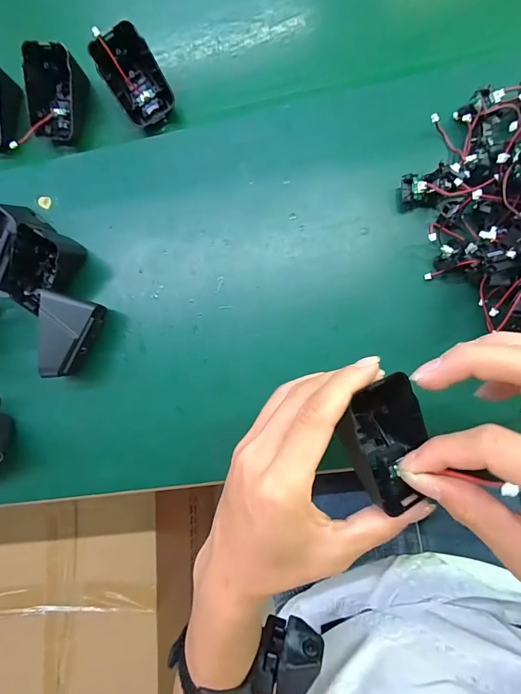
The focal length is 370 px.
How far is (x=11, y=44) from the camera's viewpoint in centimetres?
62.5

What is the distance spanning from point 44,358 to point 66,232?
120 millimetres

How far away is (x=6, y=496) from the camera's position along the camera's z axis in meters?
0.328

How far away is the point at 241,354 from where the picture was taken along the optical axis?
304 mm

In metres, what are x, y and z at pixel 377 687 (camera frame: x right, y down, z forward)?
(0.093, 0.271, 0.293)

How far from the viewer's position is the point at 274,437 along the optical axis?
0.645 feet

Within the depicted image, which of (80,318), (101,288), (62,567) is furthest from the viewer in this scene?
(62,567)

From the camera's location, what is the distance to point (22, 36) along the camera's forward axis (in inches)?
24.74

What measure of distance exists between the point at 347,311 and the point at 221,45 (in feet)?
0.852

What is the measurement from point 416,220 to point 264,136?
140 millimetres

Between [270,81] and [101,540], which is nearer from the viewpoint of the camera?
[270,81]

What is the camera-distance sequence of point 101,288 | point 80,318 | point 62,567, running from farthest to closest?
1. point 62,567
2. point 101,288
3. point 80,318

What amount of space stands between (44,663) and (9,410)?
61.0 cm

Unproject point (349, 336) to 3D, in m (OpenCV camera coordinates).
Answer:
(0.070, -0.008, 0.290)

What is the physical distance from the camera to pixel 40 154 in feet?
1.105

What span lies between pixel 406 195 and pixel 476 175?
50 mm

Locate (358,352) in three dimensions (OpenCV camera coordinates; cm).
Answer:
(7.6, 0.4, 28.9)

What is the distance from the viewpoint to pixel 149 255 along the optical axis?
315 millimetres

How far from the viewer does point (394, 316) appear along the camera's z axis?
0.287 m

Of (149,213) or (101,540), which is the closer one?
(149,213)

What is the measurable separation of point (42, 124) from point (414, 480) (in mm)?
401

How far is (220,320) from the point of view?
306 millimetres

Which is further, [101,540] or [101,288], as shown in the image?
[101,540]
